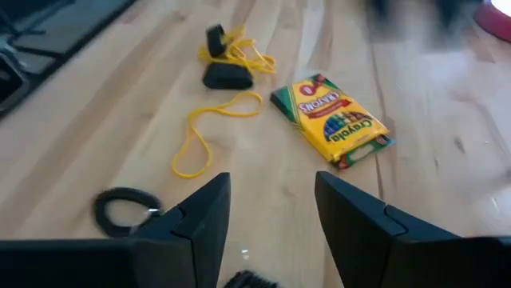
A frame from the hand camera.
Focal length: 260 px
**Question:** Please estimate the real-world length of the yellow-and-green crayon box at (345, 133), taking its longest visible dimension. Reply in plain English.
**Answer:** close to 4.1 inches

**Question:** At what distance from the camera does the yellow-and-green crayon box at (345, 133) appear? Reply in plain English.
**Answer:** It's 9.6 inches away.

